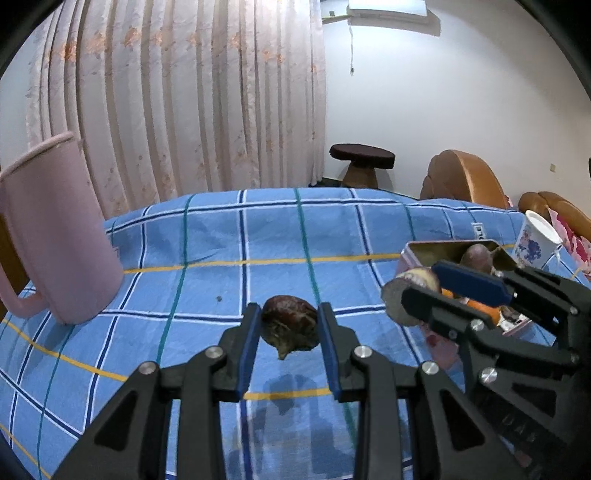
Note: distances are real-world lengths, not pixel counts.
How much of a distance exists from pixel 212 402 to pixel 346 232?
257 mm

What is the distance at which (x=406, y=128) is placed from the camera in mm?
1822

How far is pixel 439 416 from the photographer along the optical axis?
0.041m

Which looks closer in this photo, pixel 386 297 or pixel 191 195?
pixel 386 297

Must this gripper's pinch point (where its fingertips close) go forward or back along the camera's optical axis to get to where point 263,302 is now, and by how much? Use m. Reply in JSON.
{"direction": "forward", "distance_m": 0.098}

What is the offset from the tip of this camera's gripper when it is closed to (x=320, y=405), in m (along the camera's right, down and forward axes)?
(0.023, 0.080, 0.010)

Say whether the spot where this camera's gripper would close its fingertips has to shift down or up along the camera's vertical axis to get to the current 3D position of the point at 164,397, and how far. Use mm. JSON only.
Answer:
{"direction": "down", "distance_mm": 17}

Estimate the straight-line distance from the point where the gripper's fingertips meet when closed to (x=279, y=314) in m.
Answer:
0.015

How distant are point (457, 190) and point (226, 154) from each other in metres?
1.373

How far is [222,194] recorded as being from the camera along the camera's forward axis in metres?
0.308

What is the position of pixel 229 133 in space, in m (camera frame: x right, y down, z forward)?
(-0.329, -0.653, 1.080)

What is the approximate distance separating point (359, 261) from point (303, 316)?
0.179 meters

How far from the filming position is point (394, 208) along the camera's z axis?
0.288 metres

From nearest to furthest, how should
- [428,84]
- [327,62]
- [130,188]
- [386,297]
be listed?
[386,297] → [130,188] → [428,84] → [327,62]

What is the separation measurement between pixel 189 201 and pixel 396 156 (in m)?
2.348

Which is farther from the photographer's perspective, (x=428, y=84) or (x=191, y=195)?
(x=428, y=84)

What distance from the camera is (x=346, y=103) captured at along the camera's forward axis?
75.86 inches

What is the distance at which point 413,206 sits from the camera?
29.3 cm

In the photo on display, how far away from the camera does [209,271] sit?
25.6 centimetres

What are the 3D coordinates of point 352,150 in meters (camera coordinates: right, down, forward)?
(0.544, -0.883, 1.765)

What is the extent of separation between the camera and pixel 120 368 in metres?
0.148

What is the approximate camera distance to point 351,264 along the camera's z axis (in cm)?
27.0

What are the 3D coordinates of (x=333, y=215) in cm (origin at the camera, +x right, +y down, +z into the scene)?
(5.7, -4.8, 28.7)

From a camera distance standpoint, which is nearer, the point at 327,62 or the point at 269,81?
the point at 269,81

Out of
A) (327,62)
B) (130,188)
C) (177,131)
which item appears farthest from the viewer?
(327,62)

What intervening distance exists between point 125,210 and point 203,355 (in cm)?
90.5

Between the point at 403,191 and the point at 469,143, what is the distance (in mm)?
981
